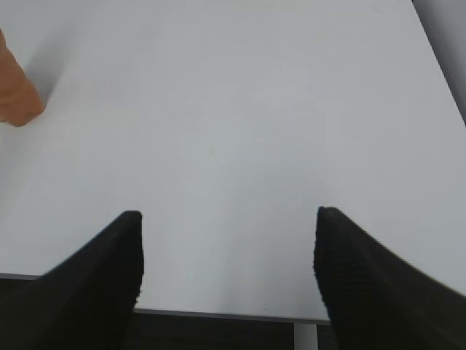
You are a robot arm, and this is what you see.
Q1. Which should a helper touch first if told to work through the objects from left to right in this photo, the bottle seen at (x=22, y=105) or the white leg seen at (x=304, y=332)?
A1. the bottle

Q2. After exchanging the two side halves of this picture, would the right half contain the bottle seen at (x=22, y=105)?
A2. yes

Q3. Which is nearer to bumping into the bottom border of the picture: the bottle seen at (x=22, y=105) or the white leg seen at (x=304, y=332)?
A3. the white leg

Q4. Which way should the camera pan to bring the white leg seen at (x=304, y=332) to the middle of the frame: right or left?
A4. right

